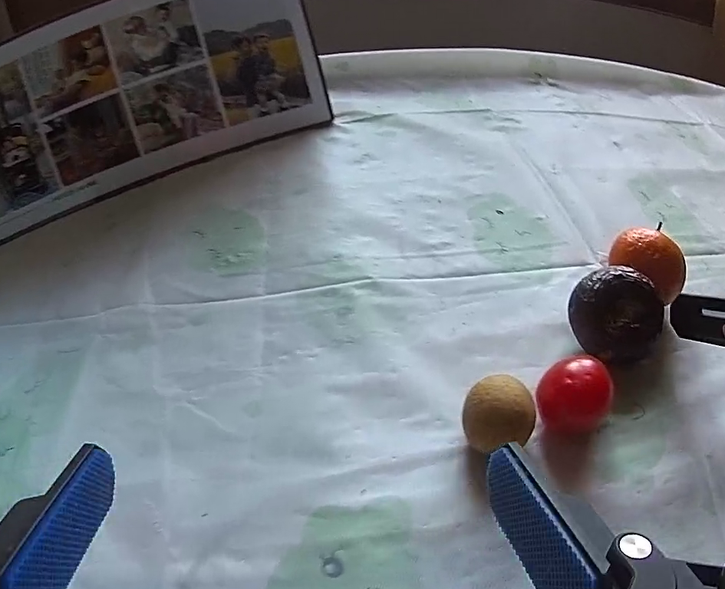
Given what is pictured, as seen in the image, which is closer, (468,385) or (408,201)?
(468,385)

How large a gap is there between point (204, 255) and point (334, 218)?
73 millimetres

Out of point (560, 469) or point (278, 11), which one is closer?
point (560, 469)

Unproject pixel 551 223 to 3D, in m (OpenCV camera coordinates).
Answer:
(0.106, -0.040, 0.248)

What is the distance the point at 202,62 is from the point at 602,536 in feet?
1.14

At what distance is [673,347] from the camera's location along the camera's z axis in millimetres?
181

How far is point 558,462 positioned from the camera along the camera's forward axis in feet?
0.49

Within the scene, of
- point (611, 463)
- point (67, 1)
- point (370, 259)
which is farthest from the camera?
point (67, 1)

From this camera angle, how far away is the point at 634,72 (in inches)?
16.87

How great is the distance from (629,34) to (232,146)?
2.452ft

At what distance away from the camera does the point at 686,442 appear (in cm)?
14.7

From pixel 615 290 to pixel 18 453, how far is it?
0.26 meters

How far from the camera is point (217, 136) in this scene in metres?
0.32

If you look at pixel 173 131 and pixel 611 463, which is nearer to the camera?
pixel 611 463

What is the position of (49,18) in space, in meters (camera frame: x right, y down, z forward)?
(-0.485, -0.465, 0.543)

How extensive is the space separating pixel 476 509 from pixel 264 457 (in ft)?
0.25

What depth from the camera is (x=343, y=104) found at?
376 mm

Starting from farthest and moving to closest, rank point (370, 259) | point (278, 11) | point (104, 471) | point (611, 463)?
point (278, 11) → point (370, 259) → point (611, 463) → point (104, 471)

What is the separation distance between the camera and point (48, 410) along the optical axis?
0.17m

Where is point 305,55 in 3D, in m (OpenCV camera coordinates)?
(-0.038, -0.183, 0.326)

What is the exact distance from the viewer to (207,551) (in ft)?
0.42

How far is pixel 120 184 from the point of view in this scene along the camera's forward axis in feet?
0.99

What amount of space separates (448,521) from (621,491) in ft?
0.21
